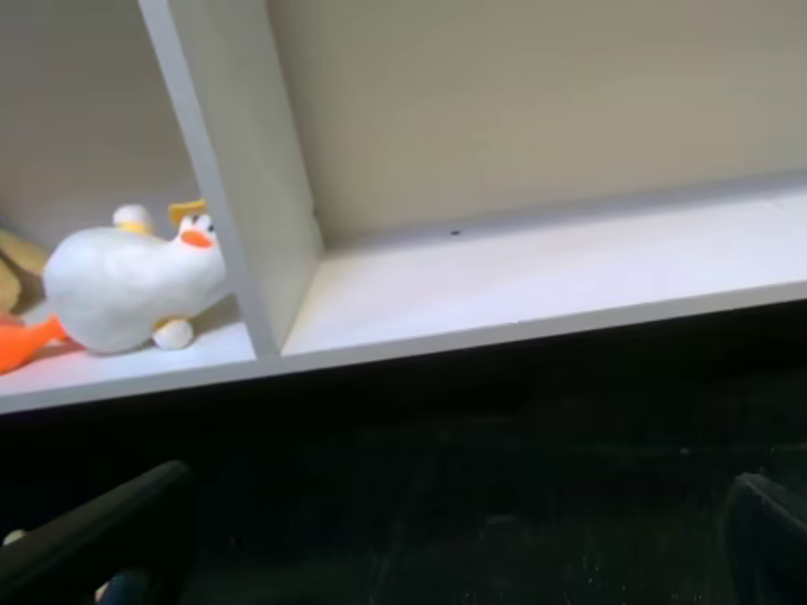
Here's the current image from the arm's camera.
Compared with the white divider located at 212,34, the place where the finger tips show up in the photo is lower.
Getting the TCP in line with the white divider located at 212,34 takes 5 inches left and 3 inches up.
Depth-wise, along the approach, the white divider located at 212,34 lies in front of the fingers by 10 inches.
